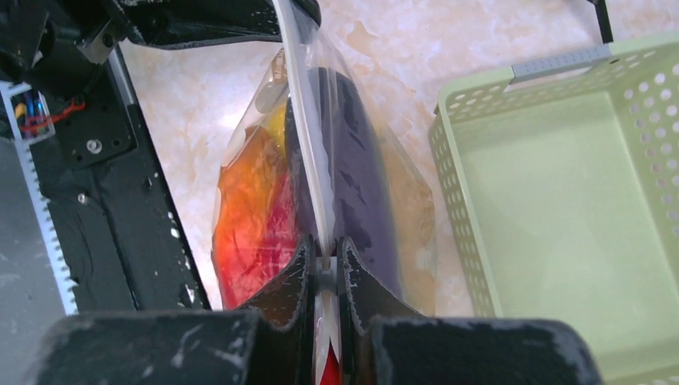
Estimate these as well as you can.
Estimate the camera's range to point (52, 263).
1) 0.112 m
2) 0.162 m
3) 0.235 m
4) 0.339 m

4) 0.339 m

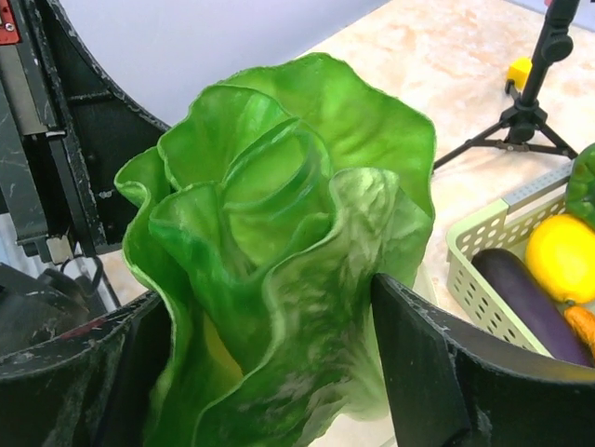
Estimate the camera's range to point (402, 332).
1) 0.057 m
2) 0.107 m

2) 0.107 m

